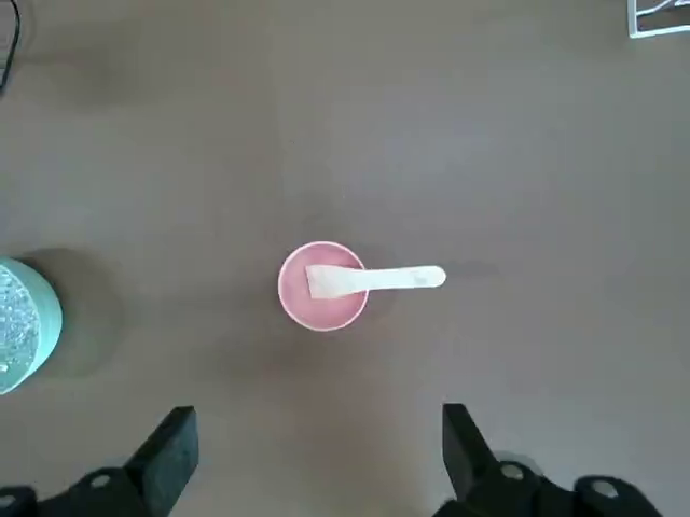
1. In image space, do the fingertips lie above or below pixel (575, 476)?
above
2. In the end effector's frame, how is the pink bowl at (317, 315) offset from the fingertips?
1.3 inches left; 2.8 inches down; 16.5 inches forward
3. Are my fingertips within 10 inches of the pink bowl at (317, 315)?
no
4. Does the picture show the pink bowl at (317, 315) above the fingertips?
yes
